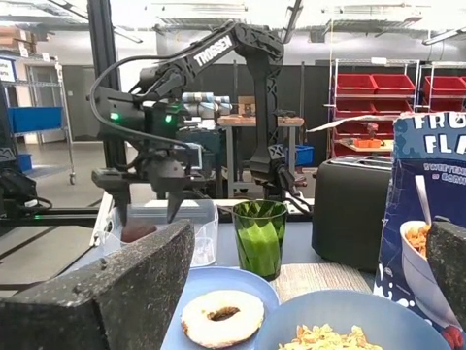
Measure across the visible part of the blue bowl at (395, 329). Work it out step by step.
Physical size ≈ 15.7 cm
Edge pixels: (266, 320), (423, 320)
Apparent size = 423 − 266 = 157 px
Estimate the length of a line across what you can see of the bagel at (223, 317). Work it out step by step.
Physical size ≈ 9.4 cm
Edge pixels: (183, 328), (263, 308)
Apparent size = √((263 − 183)² + (328 − 308)²) = 82 px
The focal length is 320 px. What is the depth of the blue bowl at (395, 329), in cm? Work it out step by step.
Depth = focal length × physical size ÷ apparent size = 320 × 15.7 ÷ 157 = 32.0 cm
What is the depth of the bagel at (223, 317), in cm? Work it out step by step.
Depth = focal length × physical size ÷ apparent size = 320 × 9.4 ÷ 82 = 36.7 cm
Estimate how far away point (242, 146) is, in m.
2.96
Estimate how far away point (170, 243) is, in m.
0.09
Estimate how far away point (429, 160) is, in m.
0.32
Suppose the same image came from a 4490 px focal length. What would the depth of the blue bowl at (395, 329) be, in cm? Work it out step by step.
Depth = focal length × physical size ÷ apparent size = 4490 × 15.7 ÷ 157 = 449.0 cm
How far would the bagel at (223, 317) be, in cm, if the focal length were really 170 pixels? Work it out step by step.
Depth = focal length × physical size ÷ apparent size = 170 × 9.4 ÷ 82 = 19.5 cm
